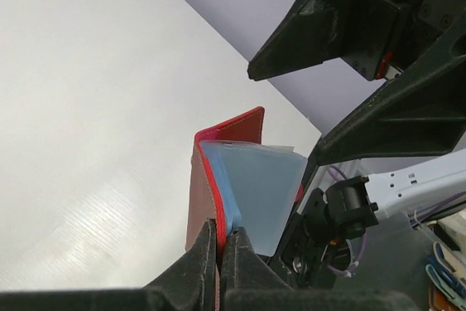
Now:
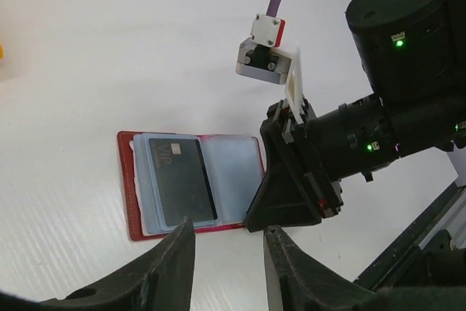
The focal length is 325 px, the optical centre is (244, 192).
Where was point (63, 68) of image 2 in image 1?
out of view
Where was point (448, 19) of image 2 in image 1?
moved
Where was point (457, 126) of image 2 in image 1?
moved
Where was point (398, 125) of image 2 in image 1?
moved
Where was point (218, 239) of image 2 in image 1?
hidden
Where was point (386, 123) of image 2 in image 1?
moved
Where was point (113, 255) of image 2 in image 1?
out of view
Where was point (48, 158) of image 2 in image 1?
out of view
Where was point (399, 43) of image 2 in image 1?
moved
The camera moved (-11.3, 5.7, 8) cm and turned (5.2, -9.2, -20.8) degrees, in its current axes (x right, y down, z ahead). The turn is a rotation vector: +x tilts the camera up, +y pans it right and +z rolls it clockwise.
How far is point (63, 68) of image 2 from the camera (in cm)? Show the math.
Same point in image 1: out of view, so can't triangulate
Depth ~ 29.1 cm
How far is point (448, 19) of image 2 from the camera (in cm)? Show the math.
Same point in image 1: it moved, so can't triangulate
Depth ~ 17.6 cm
